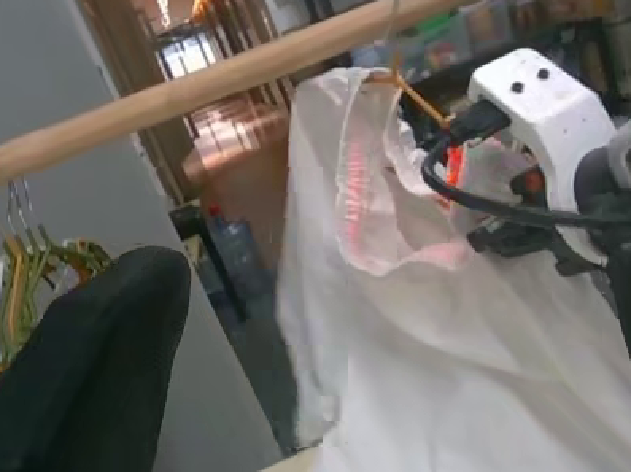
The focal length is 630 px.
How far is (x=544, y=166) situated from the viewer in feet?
0.97

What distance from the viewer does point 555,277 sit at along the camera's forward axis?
38.0cm

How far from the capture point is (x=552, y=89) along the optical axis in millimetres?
296

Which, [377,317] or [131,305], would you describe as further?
[377,317]

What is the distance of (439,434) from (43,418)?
415 millimetres

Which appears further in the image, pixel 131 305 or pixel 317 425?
pixel 317 425

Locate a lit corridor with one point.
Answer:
[183, 11]

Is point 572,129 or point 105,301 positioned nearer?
point 105,301

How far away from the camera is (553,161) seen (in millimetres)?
288

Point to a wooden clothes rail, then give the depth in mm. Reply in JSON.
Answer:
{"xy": [363, 35], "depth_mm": 449}

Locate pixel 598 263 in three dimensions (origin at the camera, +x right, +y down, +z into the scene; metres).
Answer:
(0.140, 0.013, 0.304)

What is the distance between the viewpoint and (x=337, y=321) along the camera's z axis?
468mm

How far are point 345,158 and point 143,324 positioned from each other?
0.32 m

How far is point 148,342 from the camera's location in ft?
0.28

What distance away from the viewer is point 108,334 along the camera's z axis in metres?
0.07

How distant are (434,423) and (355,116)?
223 millimetres

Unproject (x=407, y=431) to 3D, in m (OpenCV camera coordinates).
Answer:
(0.066, 0.141, 0.453)

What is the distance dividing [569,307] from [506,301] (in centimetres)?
4.0

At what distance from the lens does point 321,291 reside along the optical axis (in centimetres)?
46.2
